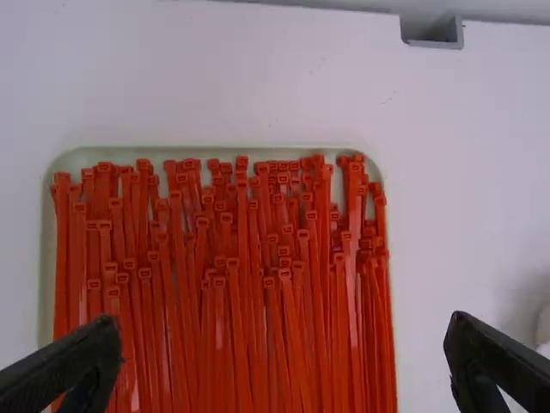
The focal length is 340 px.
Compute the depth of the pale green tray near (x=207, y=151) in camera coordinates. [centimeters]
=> 26.5 cm
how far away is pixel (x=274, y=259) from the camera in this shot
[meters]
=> 0.262 m
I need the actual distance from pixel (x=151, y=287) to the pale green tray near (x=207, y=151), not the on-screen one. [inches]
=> 4.4 in
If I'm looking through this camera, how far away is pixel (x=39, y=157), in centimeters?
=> 24.9 cm
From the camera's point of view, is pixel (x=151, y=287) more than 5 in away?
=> yes
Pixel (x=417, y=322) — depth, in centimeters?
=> 28.9 cm
